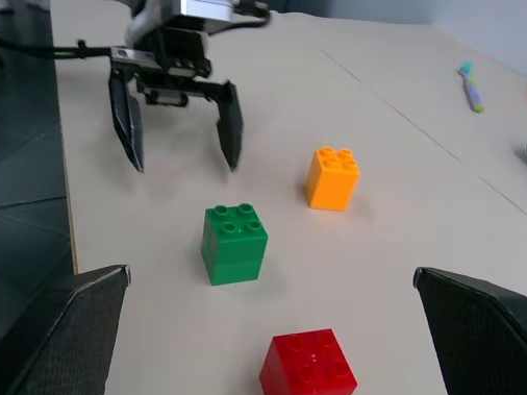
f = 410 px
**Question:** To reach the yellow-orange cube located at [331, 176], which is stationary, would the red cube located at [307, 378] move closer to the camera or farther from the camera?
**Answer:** farther

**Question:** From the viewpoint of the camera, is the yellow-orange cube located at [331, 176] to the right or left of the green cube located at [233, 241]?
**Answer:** right

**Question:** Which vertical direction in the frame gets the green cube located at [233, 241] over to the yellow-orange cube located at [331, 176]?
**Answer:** up

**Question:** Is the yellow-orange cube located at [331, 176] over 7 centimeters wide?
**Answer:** No.

